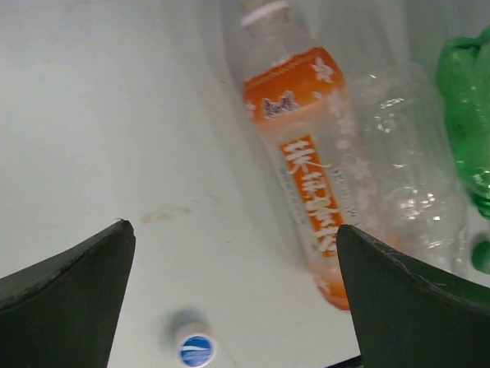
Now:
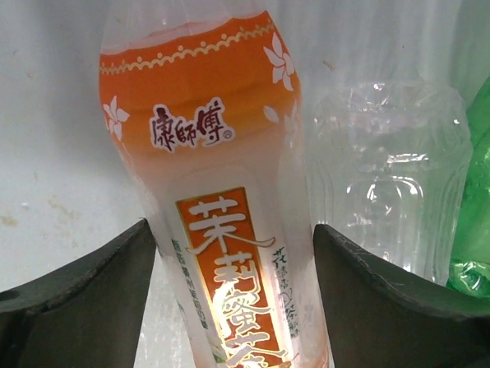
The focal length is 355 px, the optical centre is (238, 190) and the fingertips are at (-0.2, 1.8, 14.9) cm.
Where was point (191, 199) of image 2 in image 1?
[285, 143]
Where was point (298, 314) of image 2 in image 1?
[357, 212]
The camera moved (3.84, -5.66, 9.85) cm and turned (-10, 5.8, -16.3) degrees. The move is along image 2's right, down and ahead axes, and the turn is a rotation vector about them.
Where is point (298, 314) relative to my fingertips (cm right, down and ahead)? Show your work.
In image 1: (357, 212)
Lens distortion: small
With the camera's turn undone = (357, 212) rotated by (10, -5.8, 16.3) degrees = (316, 178)
Parallax in y = 178 - 314 = -136 px
Pixels from centre = 178 - 190 = -12 px
Depth = (focal length * move down - pixels from centre * move ahead) / parallax = (355 * (-5.66) - (-12) * 9.85) / (-136) = (-2009.3 - (-118.2)) / (-136) = -1891.1 / (-136) = 13.9 cm
Right of the camera = (x - centre x) * depth / focal length = (298 - 238) * 13.9 / 355 = 2.3 cm
Down from the camera = (y - centre y) * depth / focal length = (314 - 190) * 13.9 / 355 = 4.9 cm
From the fingertips = (right, down, depth) - fingertips = (2.3, 4.9, 13.9) - (-0.2, 1.8, 14.9) = (2.5, 3.1, -1.0) cm
Would the fingertips close on that exact spot? maybe
